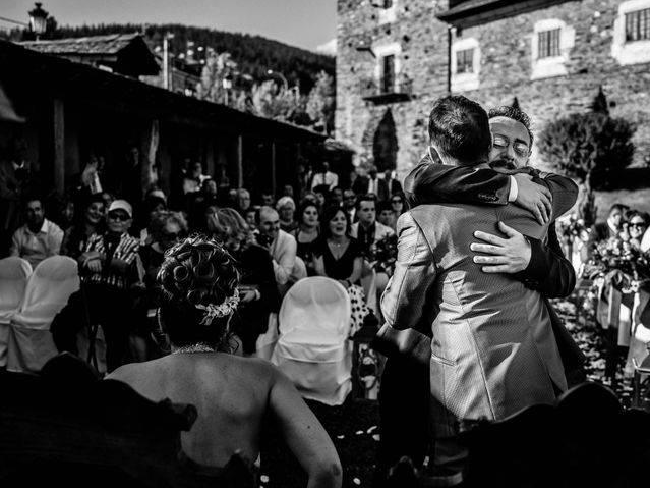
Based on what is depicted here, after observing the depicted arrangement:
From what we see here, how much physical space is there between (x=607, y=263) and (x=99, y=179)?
10076mm

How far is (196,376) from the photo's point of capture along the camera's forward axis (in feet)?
6.29

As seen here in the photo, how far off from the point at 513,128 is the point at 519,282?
649 mm

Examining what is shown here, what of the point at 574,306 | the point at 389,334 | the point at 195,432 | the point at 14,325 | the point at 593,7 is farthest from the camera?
the point at 593,7

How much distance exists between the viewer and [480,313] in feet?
6.95

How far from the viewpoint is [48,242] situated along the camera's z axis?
7.21 m

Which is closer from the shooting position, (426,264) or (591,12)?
(426,264)

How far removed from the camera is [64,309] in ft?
18.4

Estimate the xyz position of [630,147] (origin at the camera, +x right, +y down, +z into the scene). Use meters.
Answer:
(10.79, -3.42, 23.02)

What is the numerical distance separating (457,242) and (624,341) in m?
4.91

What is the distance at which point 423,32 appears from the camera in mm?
30020

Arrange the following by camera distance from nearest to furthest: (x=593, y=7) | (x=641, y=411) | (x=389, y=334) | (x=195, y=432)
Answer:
1. (x=641, y=411)
2. (x=195, y=432)
3. (x=389, y=334)
4. (x=593, y=7)

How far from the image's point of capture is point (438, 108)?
2159mm

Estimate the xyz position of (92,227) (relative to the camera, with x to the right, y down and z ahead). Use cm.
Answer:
(-235, -16, 657)

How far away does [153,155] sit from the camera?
14.1m

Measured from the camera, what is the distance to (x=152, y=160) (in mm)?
14103

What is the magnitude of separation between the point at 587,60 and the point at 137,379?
2660 cm

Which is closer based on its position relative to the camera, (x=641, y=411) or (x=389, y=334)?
(x=641, y=411)

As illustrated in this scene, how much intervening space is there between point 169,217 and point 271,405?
12.6ft

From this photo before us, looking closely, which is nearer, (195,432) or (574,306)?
(195,432)

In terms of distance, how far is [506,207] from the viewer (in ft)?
7.21

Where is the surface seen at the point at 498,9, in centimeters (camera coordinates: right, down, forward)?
(732, -984, 2738)

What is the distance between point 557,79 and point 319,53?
180 feet
